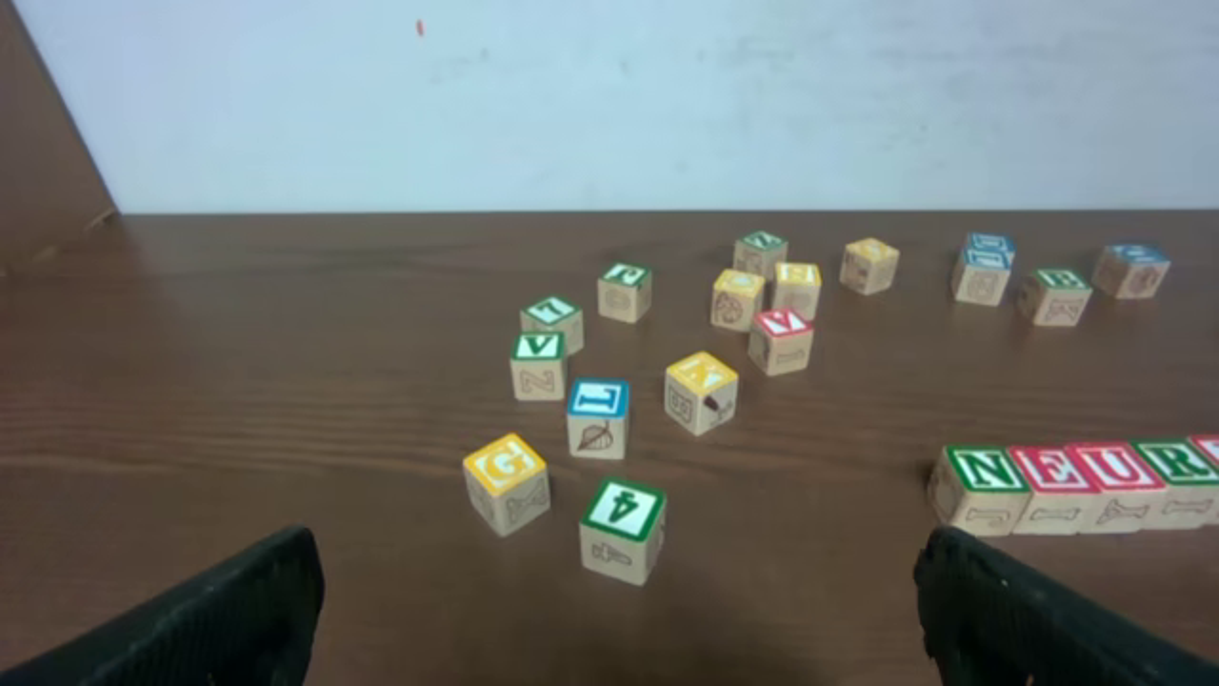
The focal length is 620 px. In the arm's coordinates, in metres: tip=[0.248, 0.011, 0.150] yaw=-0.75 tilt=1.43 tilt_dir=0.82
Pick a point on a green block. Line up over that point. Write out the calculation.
Green block: at (625, 528)
Spot straight below the gripper: below the image
Error right in the image ≈ 0.005 m
Error up in the image ≈ 0.112 m
Image right, in the arm's axes = (cos(yaw), sin(yaw)) = (cos(-0.75), sin(-0.75)) = (0.732, -0.682)
Image up, in the arm's axes = (-sin(yaw), cos(yaw)) = (0.682, 0.732)
Move = error right × image right + error up × image up = 0.005 × (0.732, -0.682) + 0.112 × (0.682, 0.732) = (0.080, 0.079) m
Goal = tip + move = (0.248, 0.011) + (0.080, 0.079) = (0.328, 0.090) m
Distance to move = √(0.080² + 0.079²) = 0.112 m
Already lined up (within 0.02 m)? 0.112 ≥ 0.02, so no
